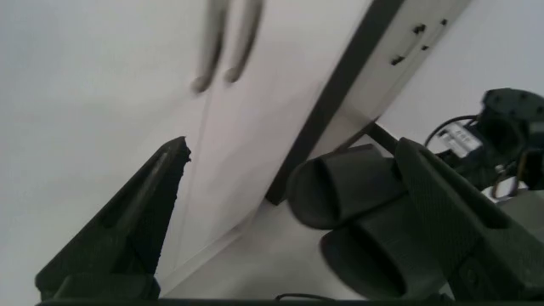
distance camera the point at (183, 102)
Looking through the camera, the point at (183, 102) is about 281 millimeters away.
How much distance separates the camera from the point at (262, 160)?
The range from the camera to the point at (262, 160) is 517 millimeters.
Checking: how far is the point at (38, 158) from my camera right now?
From the viewpoint of this photo, the point at (38, 158) is 197 millimeters away.
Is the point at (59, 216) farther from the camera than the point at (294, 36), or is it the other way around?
Looking at the point at (59, 216) and the point at (294, 36), the one further back is the point at (294, 36).
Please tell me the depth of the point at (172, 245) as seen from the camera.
The distance from the camera to the point at (172, 245) is 465 millimeters.
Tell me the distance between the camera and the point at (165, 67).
Seen from the camera, the point at (165, 67) lies at a depth of 242 millimeters.
